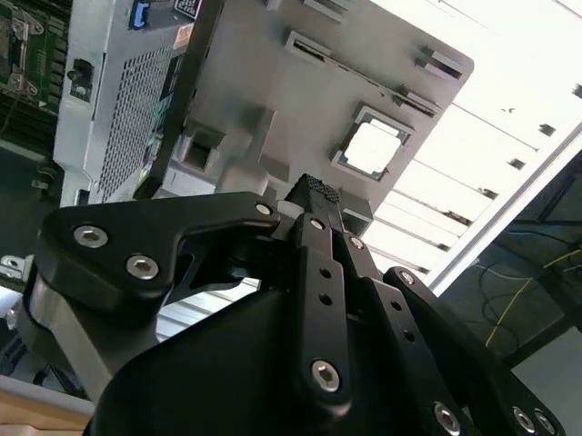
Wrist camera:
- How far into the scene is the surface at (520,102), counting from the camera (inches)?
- The camera sees the surface at (520,102) at a depth of 13in.
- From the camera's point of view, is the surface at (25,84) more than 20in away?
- no
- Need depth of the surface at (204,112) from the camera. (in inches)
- Seen from the camera, the surface at (204,112) lies at a depth of 14in.
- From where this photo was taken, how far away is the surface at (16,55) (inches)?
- By my estimate, the surface at (16,55) is 12in from the camera.
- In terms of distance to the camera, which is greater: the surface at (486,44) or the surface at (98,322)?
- Between the surface at (486,44) and the surface at (98,322), the object deeper in the scene is the surface at (486,44).
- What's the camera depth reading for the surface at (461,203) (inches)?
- The picture puts the surface at (461,203) at a depth of 15in.
